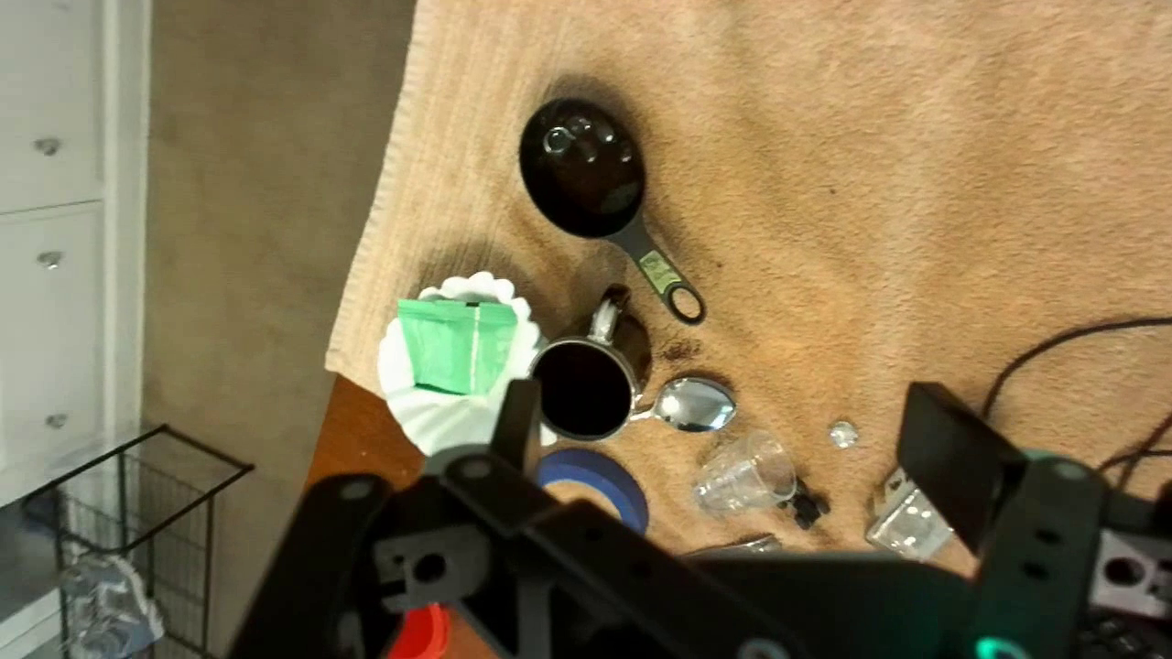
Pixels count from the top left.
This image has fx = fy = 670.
Let's figure out how wide the green packet is. I need it in inches. Round it. Reply in plain English.
It's about 3 inches across.

Can you tell me whether the green packet or the tan towel is closer to the camera? Reply in plain English.
That's the tan towel.

